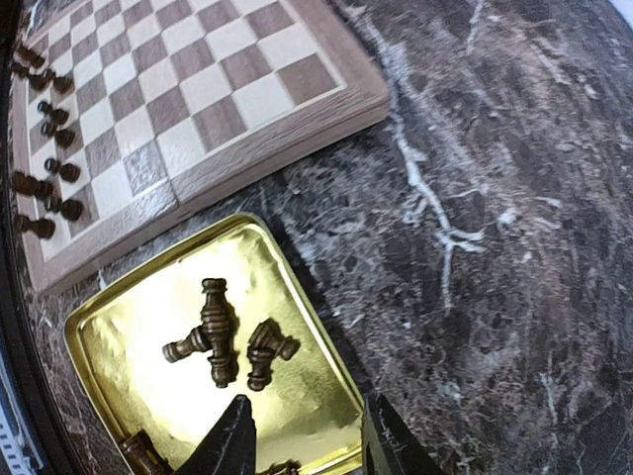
Q1. Along the viewing direction, how far away is the point at [390, 213], in metres? Answer in a sentence.
A1. It's roughly 0.21 metres from the lens.

Q2. Determine the distance from the point at [126, 289] to the point at [188, 211]. (Unit: metres) Tell me briefly.
A2. Around 0.07 metres, point to point.

Q3. Compared with the point at [261, 113], is the point at [12, 261] farther from the camera?
A3. yes

Q4. Where along the depth axis is the point at [126, 289], counting from the camera, in metres? Tell me briefly.
A4. Approximately 0.21 metres.

Q5. What depth would a depth sensor at the camera report for the point at [188, 211], in metres? Tell me briefly.
A5. Depth: 0.20 metres.

Q6. How far apart are the point at [90, 411] and the point at [261, 113] in real space, point to point, in metres? Tell me briefly.
A6. Close to 0.25 metres.

Q7. How far is the point at [90, 411] from where the picture was taken, in metres? Answer in a sentence.
A7. Its depth is about 0.20 metres.

